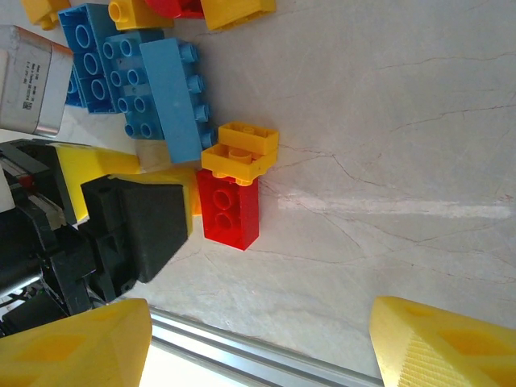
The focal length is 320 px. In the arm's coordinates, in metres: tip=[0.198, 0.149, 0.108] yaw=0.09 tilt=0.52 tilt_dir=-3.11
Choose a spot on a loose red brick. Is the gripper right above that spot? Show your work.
Loose red brick: at (230, 210)
Going straight down, the gripper lands at: (349, 192)
Gap right in the image: about -0.065 m
Gap up in the image: about -0.017 m
Image right, in the arm's axes = (cos(yaw), sin(yaw)) = (cos(0.09), sin(0.09)) = (0.996, 0.090)
Image up, in the arm's axes = (-sin(yaw), cos(yaw)) = (-0.090, 0.996)
Move = gap right * image right + gap up * image up = -0.065 * (0.996, 0.090) + (-0.017) * (-0.090, 0.996) = (-0.063, -0.023) m
Target = tip + move = (0.198, 0.149) + (-0.063, -0.023) = (0.135, 0.126) m
Distance to move = sqrt((-0.063)^2 + (-0.023)^2) = 0.067 m
Lined up (within 0.02 m)? 0.067 >= 0.02, so no
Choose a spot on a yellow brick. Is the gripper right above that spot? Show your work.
Yellow brick: at (242, 149)
Going straight down, the gripper lands at: (349, 192)
Gap right in the image: about -0.057 m
Gap up in the image: about 0.020 m
Image right, in the arm's axes = (cos(yaw), sin(yaw)) = (cos(0.09), sin(0.09)) = (0.996, 0.090)
Image up, in the arm's axes = (-sin(yaw), cos(yaw)) = (-0.090, 0.996)
Move = gap right * image right + gap up * image up = -0.057 * (0.996, 0.090) + 0.020 * (-0.090, 0.996) = (-0.059, 0.015) m
Target = tip + move = (0.198, 0.149) + (-0.059, 0.015) = (0.139, 0.164) m
Distance to move = sqrt((-0.059)^2 + 0.015^2) = 0.061 m
Lined up (within 0.02 m)? 0.061 >= 0.02, so no
